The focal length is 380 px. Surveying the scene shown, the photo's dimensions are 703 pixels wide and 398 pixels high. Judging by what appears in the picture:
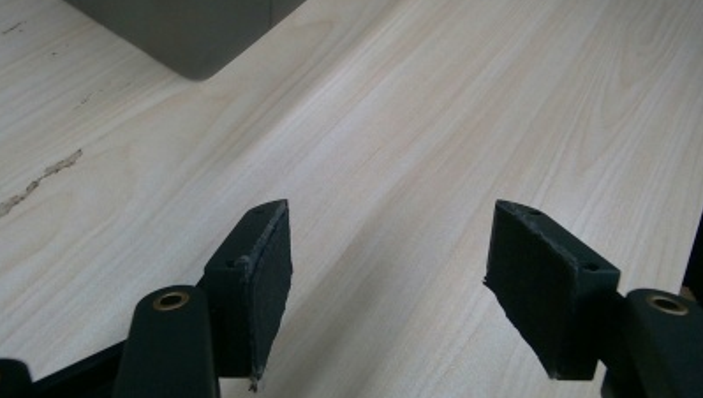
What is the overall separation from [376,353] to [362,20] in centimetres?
18.9

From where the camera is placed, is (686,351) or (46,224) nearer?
(686,351)

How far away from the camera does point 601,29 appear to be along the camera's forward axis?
0.267 meters

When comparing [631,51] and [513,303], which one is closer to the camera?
[513,303]

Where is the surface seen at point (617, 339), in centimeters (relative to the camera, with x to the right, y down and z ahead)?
(4.7, 2.5, 6.6)

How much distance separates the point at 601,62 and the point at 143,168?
28.3 centimetres

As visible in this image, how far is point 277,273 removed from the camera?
0.294 ft

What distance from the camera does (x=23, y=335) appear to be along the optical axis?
141 mm

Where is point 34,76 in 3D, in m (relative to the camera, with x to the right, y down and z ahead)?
(-0.152, -0.059, 0.186)

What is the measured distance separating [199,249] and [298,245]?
4.2 centimetres

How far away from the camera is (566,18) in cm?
26.5

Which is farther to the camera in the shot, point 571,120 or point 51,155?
point 571,120

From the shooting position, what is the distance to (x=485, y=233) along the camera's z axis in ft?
0.613

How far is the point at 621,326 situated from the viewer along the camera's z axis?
0.212ft

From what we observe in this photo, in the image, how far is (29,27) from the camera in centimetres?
19.7

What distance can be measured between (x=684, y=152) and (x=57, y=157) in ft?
1.114

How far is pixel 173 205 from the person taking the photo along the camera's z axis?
6.69 inches
